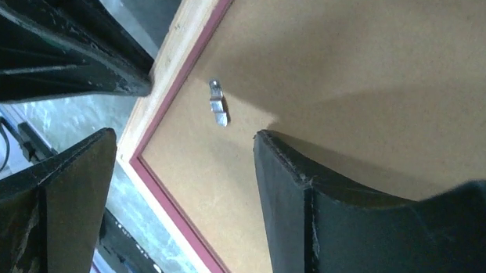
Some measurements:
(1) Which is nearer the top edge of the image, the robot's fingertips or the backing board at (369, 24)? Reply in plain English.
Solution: The backing board at (369, 24) is nearer the top of the image than the robot's fingertips.
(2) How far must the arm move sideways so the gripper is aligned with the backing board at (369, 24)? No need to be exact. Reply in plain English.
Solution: Roughly 6cm right for the backing board.
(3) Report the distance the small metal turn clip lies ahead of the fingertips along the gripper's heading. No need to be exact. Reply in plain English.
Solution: The small metal turn clip is 2cm ahead.
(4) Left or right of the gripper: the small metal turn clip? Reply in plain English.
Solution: Looks like right.
